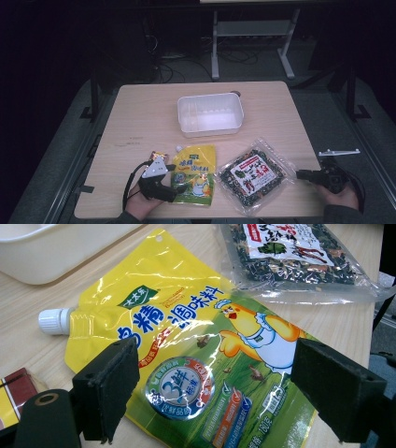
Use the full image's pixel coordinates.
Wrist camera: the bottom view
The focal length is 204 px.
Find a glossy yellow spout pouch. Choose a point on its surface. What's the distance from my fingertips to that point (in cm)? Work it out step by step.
Where the fingertips would meet: at (215, 349), depth ≈ 11.4 cm
Glossy yellow spout pouch: at (187, 340), depth ≈ 14.8 cm
Ahead = object depth − fingertip depth = 14.8 − 11.4 = 3.4 cm
Right of the fingertips ≈ -1.7 cm
Down from the fingertips ≈ -0.5 cm
Distance = √(ahead² + right² + down²) = √(3.4² + (-1.7)² + (-0.5)²) = 3.8 cm
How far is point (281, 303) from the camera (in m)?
0.209
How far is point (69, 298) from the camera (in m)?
0.189
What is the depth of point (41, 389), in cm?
12.1
